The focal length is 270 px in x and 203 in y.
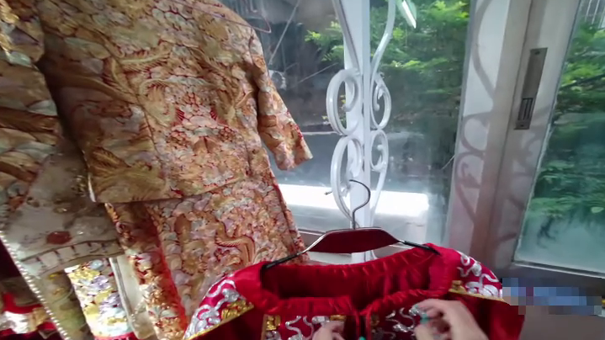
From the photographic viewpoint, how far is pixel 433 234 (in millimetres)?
690

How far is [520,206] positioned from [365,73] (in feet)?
1.752

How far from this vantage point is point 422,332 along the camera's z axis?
0.897ft

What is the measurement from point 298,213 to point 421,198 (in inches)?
27.09

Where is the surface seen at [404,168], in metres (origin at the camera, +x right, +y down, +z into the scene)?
(0.261, -0.003, 0.662)

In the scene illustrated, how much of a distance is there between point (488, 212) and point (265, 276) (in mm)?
548

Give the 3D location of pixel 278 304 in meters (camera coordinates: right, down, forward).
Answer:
(-0.030, 0.231, 0.338)

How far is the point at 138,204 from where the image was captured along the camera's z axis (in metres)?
0.456

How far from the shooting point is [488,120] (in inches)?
20.89

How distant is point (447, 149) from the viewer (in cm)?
60.7

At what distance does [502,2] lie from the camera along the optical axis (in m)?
0.453

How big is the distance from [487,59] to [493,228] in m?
0.489

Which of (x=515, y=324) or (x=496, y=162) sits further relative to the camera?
(x=496, y=162)

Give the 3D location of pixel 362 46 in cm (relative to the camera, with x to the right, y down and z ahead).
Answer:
(7.4, -19.6, 33.2)

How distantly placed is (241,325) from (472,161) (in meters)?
0.600

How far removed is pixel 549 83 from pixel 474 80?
125mm

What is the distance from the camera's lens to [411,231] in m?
0.735

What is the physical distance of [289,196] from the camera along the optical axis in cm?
88.0

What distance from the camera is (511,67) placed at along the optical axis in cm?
48.1
